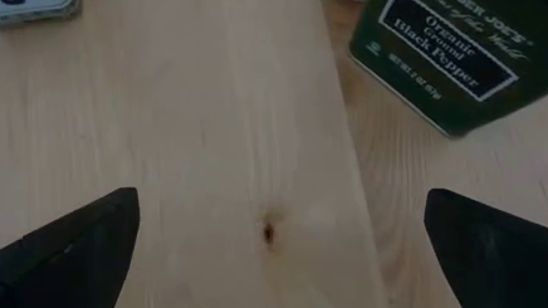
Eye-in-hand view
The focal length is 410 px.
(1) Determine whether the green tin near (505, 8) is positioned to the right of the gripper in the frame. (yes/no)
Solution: Yes
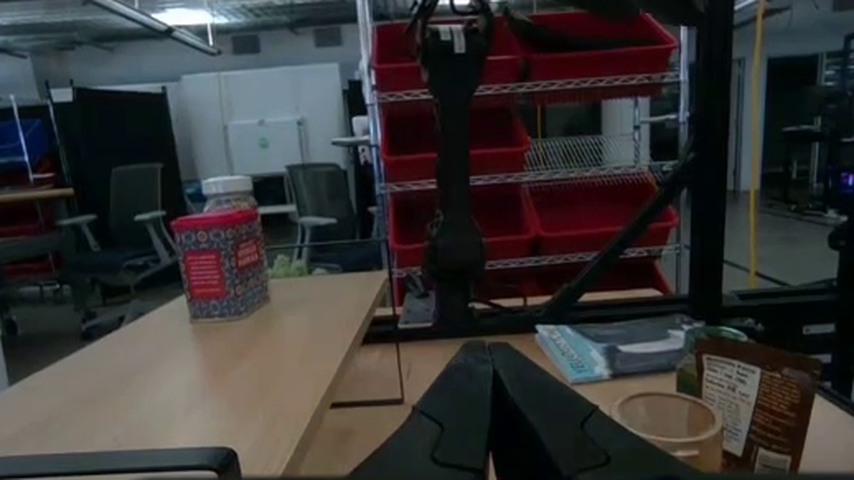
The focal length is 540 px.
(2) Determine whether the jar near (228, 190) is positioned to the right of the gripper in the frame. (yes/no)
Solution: No
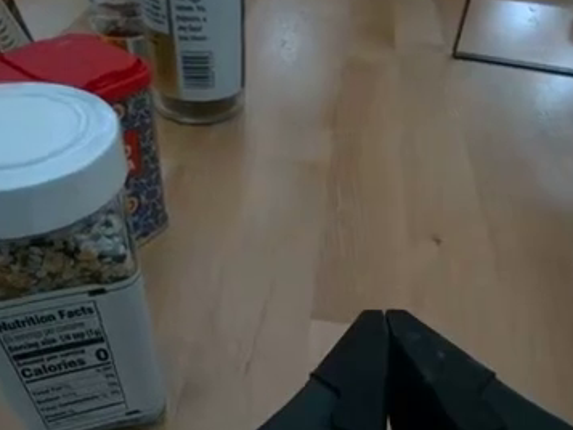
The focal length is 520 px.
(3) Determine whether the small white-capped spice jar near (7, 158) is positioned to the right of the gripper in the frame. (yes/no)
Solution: No
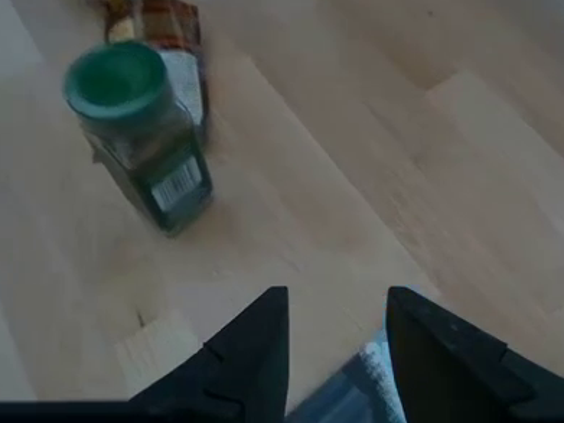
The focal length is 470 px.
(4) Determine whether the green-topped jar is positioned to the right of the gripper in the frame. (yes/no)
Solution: No
